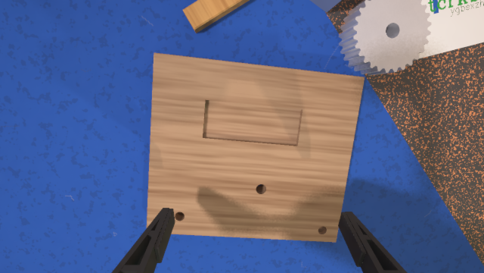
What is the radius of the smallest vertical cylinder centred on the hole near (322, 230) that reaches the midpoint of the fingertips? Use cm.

6.2

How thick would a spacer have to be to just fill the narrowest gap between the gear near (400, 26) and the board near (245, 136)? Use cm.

0.5

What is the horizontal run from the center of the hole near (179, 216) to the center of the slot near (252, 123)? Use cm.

8.3

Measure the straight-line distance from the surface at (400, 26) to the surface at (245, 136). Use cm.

12.3

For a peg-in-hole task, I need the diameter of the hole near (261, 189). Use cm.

0.7

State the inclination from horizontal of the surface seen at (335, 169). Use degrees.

0

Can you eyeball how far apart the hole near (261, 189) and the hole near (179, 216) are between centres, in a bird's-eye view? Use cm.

6.1

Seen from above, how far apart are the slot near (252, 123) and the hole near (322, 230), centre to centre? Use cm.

9.6

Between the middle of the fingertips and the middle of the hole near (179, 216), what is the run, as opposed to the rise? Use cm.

5.2

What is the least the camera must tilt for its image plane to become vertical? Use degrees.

80

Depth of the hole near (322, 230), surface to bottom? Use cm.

0.3

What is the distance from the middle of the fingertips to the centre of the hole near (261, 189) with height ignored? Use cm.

0.8

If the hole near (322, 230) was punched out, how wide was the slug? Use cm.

0.7

